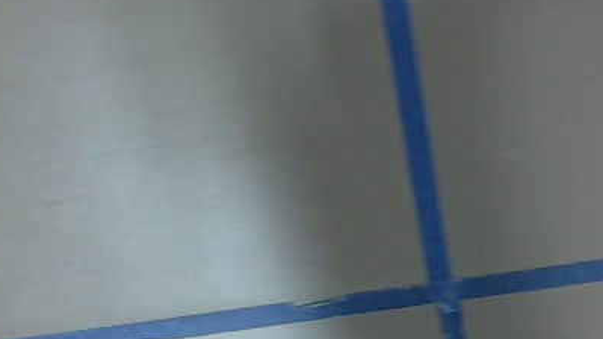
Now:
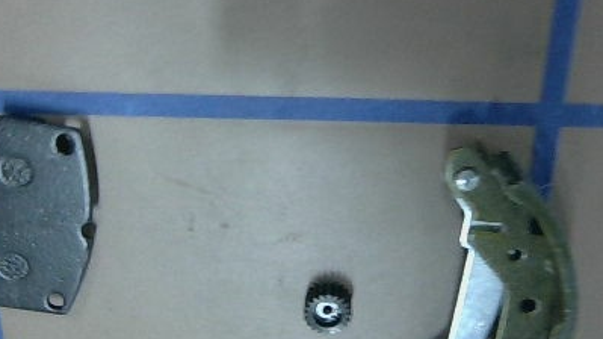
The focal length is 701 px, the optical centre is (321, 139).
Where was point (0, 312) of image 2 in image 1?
out of view
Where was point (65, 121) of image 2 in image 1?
out of view
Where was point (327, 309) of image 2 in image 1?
out of view
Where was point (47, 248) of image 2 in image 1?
out of view
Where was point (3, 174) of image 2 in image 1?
out of view
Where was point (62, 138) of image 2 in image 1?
out of view
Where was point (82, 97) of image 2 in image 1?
out of view
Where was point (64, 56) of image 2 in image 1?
out of view
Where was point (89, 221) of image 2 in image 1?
out of view
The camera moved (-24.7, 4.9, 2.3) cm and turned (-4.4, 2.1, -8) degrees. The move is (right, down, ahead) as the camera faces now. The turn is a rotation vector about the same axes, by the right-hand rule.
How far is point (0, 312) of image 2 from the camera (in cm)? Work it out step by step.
In image 1: out of view, so can't triangulate
Estimated depth ≈ 32.2 cm
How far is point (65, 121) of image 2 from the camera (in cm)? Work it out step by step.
In image 1: out of view, so can't triangulate
Estimated depth ≈ 28.7 cm
